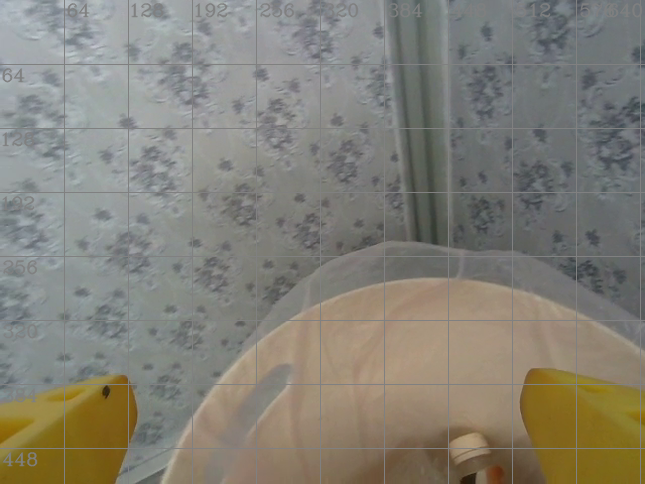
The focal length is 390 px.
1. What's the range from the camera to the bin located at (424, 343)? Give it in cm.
30 cm.
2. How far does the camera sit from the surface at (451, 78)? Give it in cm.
36 cm.
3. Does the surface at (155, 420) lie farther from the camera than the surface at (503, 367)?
Yes.
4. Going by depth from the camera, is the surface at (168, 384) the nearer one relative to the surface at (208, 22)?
No.
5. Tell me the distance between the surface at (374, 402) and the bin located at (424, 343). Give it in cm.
8 cm.
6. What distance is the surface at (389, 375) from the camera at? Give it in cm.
32 cm.
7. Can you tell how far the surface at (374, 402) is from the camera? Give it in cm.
34 cm.
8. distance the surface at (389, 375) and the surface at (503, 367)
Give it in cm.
9 cm.
